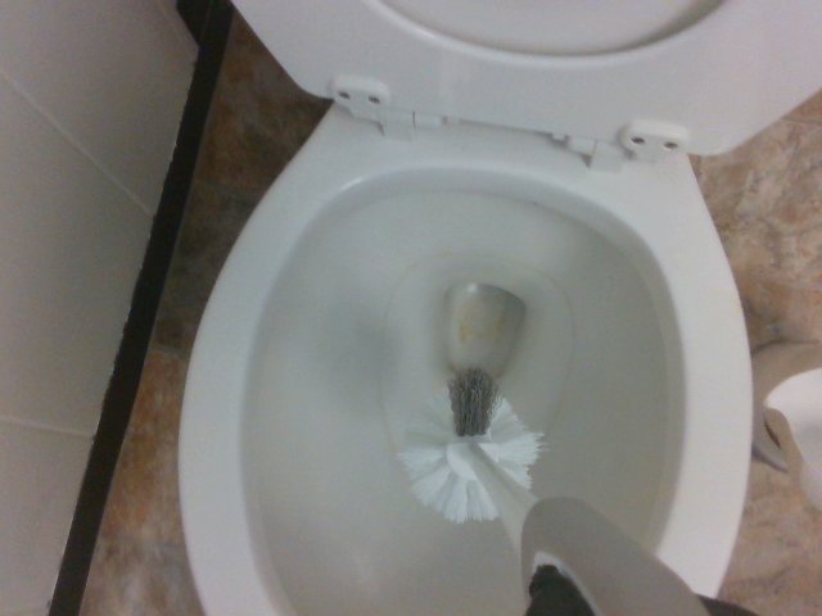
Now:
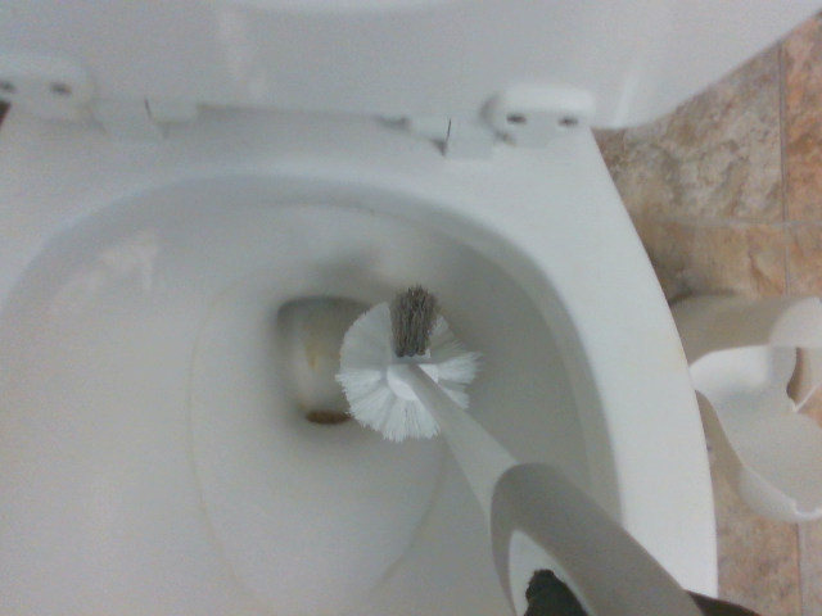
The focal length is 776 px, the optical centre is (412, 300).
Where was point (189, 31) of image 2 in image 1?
[458, 70]
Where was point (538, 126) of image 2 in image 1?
[652, 146]
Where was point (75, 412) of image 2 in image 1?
[319, 316]
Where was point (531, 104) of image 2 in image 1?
[648, 131]
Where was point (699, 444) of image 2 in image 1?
[741, 373]
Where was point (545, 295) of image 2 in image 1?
[646, 266]
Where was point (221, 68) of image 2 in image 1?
[467, 94]
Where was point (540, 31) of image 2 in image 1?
[656, 84]
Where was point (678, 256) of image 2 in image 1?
[773, 309]
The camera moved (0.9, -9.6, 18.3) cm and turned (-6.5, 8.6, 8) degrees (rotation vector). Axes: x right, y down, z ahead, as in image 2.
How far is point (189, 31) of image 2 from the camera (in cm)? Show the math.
In image 1: (458, 70)
Lens distortion: small
Without the rotation = (458, 70) rotated by (6.5, -8.6, -8) degrees = (301, -27)
Shift in x = 301 − 189 = 112 px
Pixels from centre = 301 − 412 = -111 px
Depth = (focal length × move right − pixels from centre × move ahead) / shift = (776 × 0.9 − (-111) × 18.3) / 112 = (698.4 − (-2031.3)) / 112 = 2729.7 / 112 = 24.4 cm
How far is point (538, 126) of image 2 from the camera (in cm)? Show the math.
In image 1: (652, 146)
Lens distortion: small
Without the rotation = (652, 146) rotated by (6.5, -8.6, -8) degrees = (505, 35)
Shift in y = 35 − 126 = -91 px
Pixels from centre = 35 − 300 = -265 px
Depth = (focal length × move down − pixels from centre × move ahead) / shift = (776 × (-9.6) − (-265) × 18.3) / (-91) = (-7449.6 − (-4849.5)) / (-91) = -2600.1 / (-91) = 28.6 cm
